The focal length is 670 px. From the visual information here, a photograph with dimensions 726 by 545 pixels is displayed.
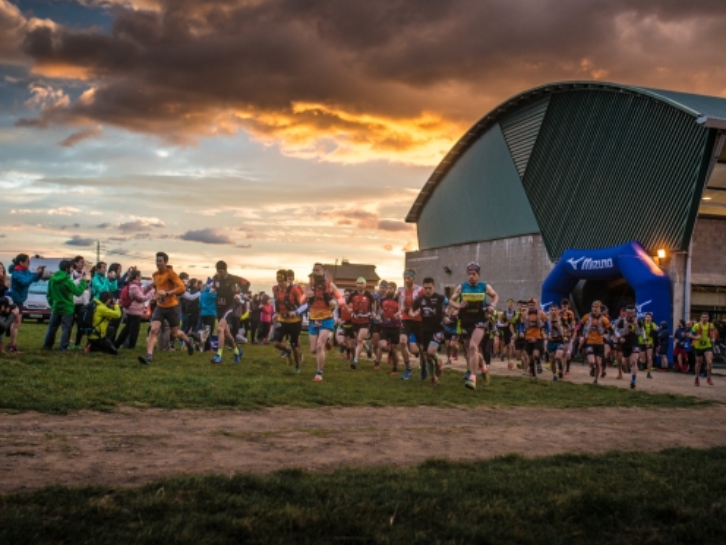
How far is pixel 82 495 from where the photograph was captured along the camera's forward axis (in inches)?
180

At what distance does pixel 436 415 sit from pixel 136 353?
972cm

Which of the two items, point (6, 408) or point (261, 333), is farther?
point (261, 333)

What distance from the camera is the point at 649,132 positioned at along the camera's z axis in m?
27.8

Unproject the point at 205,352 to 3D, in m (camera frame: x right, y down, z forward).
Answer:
(-4.56, 2.31, 19.33)

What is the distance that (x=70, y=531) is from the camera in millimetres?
3905

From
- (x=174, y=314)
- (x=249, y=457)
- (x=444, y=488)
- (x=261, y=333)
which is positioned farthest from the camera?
(x=261, y=333)

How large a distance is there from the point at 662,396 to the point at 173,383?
10.2 meters

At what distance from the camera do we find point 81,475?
5336 mm

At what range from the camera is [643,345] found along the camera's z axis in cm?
2111

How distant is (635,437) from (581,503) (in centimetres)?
441

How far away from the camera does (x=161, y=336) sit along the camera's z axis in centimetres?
1974

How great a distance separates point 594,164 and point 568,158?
2.12 meters

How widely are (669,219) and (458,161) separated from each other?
19704 millimetres

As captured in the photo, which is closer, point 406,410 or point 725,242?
point 406,410

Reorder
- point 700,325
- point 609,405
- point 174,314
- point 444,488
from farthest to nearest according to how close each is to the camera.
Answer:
point 700,325 → point 174,314 → point 609,405 → point 444,488

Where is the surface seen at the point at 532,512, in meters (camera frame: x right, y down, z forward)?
(1.21, 1.72, 4.76)

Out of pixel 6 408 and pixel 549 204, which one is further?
pixel 549 204

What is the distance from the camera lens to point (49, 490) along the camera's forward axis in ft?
15.3

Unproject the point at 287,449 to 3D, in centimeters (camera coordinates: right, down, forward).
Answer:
(-78, 182, 686)

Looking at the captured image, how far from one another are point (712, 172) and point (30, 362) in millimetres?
23909

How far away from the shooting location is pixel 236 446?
687 centimetres

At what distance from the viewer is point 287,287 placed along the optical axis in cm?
1425
